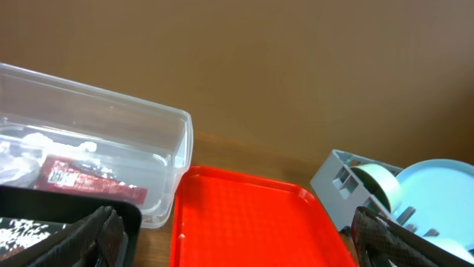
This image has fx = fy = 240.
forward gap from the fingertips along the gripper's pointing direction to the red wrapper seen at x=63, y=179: 180 mm
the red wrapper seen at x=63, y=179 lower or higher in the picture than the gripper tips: higher
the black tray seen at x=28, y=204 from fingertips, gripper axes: 242 mm to the left, 122 mm down, 140 mm forward
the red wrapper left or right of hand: left
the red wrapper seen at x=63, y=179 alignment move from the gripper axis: 226 mm to the left, 116 mm down
